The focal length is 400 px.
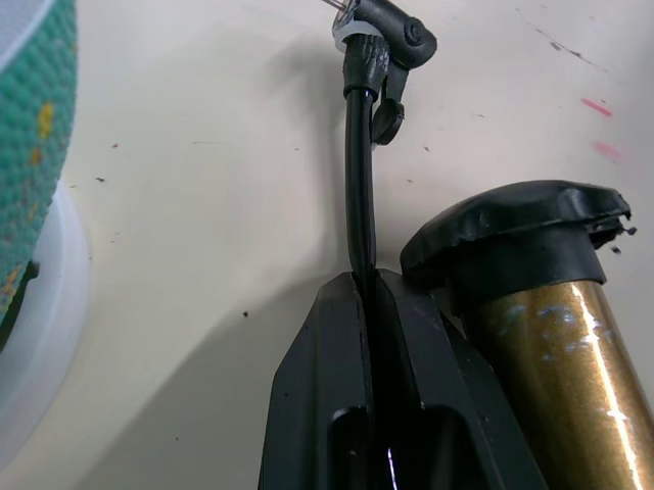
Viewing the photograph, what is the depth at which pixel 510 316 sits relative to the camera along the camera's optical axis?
75 mm

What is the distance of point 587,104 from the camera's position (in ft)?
0.478

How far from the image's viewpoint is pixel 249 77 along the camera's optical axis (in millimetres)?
131

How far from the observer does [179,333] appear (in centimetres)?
9.2

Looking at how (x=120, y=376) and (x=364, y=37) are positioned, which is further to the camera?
(x=364, y=37)

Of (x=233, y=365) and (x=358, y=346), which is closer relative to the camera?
(x=358, y=346)

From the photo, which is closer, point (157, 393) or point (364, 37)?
point (157, 393)

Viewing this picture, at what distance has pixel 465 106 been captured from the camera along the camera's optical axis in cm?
13.5

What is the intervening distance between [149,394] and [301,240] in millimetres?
50

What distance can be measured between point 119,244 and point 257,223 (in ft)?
0.115

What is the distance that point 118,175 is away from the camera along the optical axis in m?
0.110

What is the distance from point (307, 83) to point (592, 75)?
0.113m

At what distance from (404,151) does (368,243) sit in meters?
0.042

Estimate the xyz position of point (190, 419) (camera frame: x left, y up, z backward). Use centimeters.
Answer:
(2.9, -3.7, -8.4)

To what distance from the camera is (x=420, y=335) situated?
6.6cm

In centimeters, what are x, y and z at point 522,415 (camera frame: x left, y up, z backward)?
(-3.5, -3.1, -7.2)

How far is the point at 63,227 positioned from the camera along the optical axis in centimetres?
9.2

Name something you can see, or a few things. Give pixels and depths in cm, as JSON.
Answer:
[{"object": "hose", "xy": [356, 184], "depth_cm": 10.0}]
